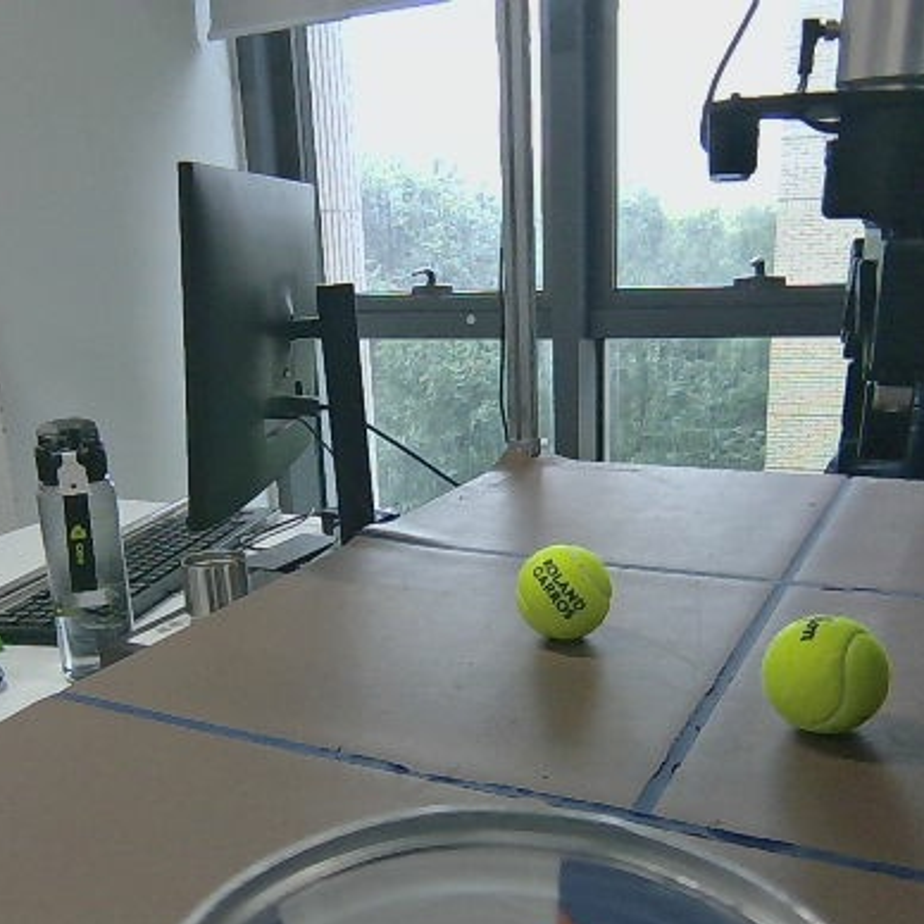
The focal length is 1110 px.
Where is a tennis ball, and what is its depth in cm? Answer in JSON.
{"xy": [825, 665], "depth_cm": 60.5}
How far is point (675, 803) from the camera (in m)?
0.565
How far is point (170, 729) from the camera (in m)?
0.680
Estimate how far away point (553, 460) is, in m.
1.389
